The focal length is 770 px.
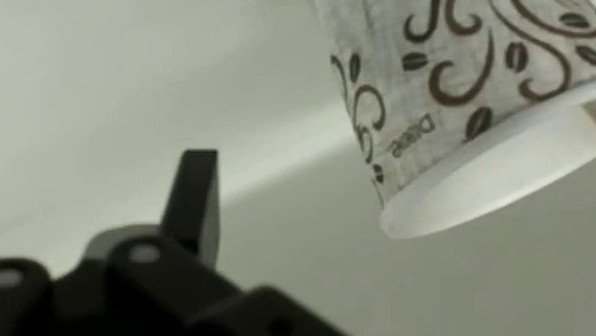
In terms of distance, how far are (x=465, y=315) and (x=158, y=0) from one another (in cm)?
26.8

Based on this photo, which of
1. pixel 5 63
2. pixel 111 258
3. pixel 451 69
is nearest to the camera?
pixel 111 258

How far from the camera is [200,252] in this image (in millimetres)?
128

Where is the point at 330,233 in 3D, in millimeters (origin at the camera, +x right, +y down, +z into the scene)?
(19, 39, 464)

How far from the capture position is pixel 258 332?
9.2 centimetres

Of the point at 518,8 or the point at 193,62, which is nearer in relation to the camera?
the point at 518,8

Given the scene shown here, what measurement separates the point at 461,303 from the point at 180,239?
34.7 cm

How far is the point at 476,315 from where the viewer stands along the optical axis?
44.5 cm

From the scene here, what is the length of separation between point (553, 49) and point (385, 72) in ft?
0.143

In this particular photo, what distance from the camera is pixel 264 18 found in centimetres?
31.2

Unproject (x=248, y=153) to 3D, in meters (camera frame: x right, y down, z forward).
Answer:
(-0.029, -0.009, 0.438)

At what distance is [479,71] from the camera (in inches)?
7.58

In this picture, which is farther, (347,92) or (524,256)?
(524,256)

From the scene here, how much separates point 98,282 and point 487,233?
367mm

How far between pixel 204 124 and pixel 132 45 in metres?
0.095

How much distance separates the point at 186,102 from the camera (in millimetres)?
352

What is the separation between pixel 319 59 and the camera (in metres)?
0.368

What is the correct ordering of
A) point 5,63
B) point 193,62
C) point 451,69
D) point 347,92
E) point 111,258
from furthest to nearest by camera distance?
1. point 193,62
2. point 5,63
3. point 347,92
4. point 451,69
5. point 111,258

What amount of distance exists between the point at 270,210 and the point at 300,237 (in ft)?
0.081

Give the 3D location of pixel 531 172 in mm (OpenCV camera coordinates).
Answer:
(73, 1, 244)

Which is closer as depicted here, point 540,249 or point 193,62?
point 193,62

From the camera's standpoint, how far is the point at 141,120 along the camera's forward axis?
0.349 m

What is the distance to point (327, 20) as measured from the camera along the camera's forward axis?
0.232 metres
